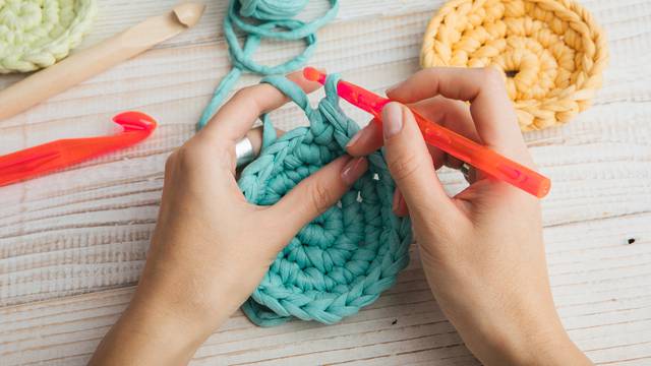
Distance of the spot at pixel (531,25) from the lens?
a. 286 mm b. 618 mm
b
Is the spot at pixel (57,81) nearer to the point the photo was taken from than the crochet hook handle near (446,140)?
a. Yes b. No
b
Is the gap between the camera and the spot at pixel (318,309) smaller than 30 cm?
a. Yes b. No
b
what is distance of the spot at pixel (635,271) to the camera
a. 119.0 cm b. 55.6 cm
b
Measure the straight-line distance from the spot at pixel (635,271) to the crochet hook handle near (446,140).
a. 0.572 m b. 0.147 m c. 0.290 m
b
